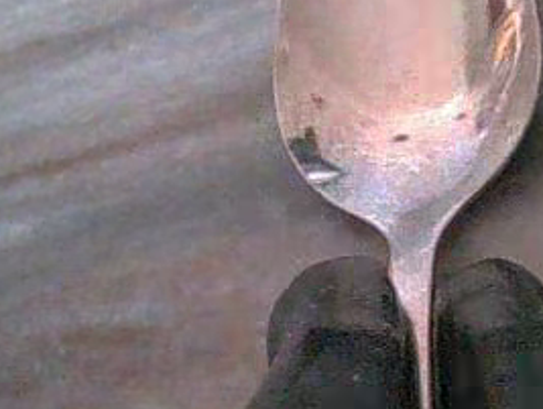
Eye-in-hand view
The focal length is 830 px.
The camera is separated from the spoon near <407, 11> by 0.13 meters.
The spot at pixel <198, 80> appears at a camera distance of 0.15 meters.
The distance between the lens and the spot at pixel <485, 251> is 0.11 meters.
